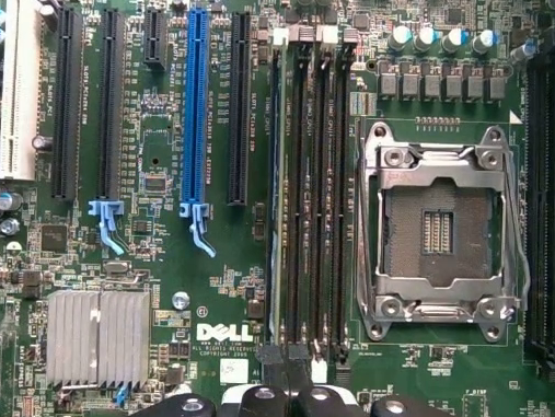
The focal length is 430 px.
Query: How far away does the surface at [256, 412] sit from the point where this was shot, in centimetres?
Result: The surface at [256, 412] sits about 9.1 centimetres away.
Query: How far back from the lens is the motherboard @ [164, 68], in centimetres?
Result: Somewhere near 20.2 centimetres.
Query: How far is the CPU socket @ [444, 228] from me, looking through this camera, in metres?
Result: That's 0.208 metres.
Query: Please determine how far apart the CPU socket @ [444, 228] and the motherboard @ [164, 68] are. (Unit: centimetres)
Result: Around 15.4 centimetres.
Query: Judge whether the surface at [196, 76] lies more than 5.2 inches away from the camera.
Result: yes
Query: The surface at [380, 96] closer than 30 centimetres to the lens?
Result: yes
